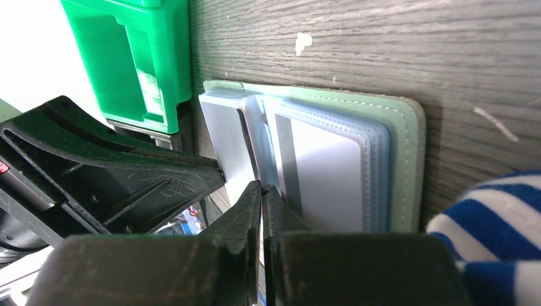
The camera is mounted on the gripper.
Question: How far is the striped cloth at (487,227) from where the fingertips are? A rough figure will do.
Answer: That's about 11 centimeters.

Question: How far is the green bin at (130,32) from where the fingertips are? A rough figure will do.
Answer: That's about 13 centimeters.

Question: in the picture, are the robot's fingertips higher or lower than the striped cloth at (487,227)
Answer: The robot's fingertips are higher in the picture.

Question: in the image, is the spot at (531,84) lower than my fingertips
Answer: No.

